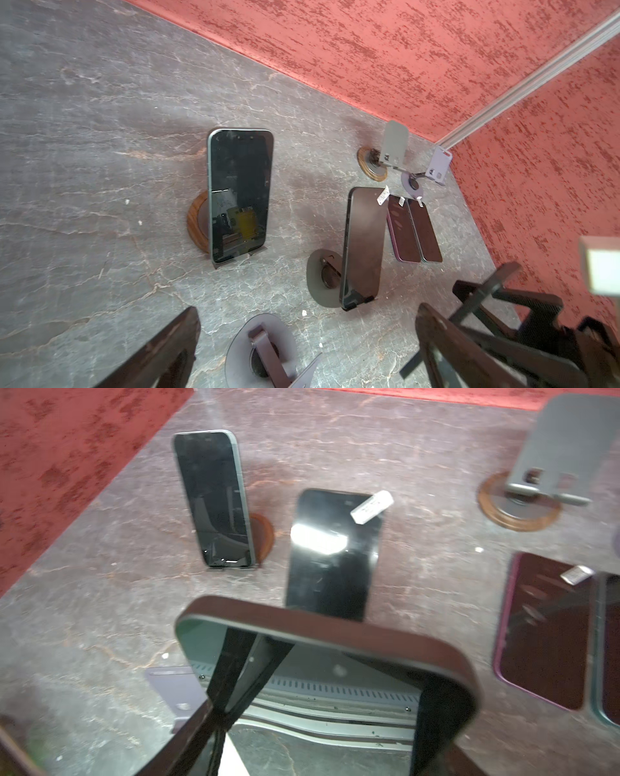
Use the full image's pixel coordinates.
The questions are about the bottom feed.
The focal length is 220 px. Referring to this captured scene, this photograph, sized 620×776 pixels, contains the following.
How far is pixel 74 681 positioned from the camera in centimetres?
28.4

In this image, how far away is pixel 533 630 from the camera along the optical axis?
0.741ft

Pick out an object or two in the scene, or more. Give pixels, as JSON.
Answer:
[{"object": "dark-rimmed phone", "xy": [319, 657]}]

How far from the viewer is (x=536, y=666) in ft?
0.703

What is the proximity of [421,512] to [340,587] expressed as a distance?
21.0cm

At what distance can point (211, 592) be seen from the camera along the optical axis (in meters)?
0.308

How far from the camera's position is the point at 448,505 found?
0.311 meters

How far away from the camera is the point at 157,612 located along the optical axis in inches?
12.08

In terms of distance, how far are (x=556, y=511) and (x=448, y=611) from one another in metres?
0.193

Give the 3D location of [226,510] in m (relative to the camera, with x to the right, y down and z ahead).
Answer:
(-0.094, -0.074, 0.259)

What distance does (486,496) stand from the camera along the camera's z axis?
29.8 cm

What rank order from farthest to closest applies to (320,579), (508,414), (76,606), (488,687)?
(508,414), (76,606), (488,687), (320,579)

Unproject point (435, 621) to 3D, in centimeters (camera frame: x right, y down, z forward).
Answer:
(14.8, 4.9, 24.9)

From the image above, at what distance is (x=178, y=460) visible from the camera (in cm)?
24.1

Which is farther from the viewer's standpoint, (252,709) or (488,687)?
(488,687)

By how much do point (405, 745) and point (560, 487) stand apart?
0.328 m

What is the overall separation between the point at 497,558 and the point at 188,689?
37.2 cm

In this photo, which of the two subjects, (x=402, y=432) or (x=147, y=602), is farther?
(x=402, y=432)
